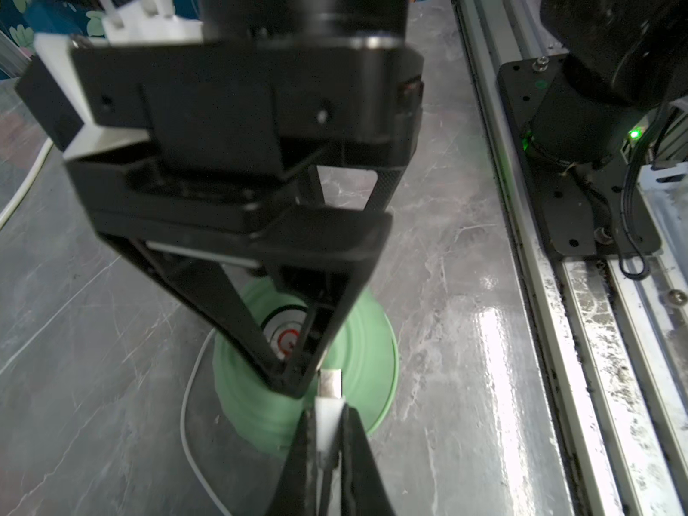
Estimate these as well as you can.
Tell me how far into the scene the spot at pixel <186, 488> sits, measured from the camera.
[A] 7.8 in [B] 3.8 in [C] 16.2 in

A

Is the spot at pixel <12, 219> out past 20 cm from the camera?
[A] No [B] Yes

B

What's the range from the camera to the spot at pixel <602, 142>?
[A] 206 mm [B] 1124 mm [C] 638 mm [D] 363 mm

A

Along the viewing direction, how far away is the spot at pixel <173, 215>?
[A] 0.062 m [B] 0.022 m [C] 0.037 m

A

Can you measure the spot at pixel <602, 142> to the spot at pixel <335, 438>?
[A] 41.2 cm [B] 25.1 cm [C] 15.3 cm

B

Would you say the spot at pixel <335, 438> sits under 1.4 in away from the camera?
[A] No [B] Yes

A

